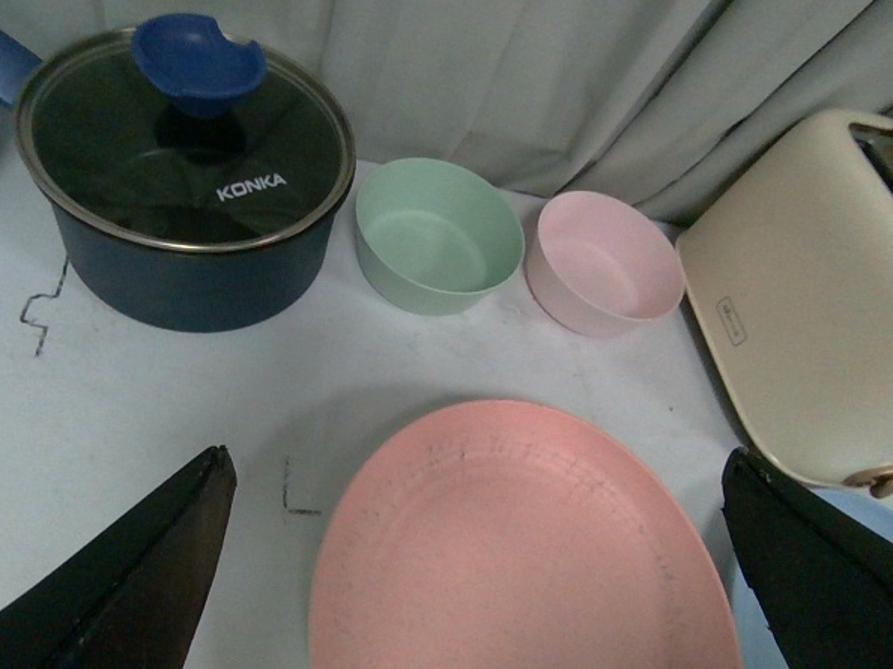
In this image, the pink plate at x=504, y=543 sits on the gripper's right.
In this image, the toaster sits on the gripper's right.
To be level with the pink plate at x=504, y=543, the gripper must still advance 14.8 cm.
Aiming the end effector at the pink plate at x=504, y=543 requires, in the camera image, a move down.
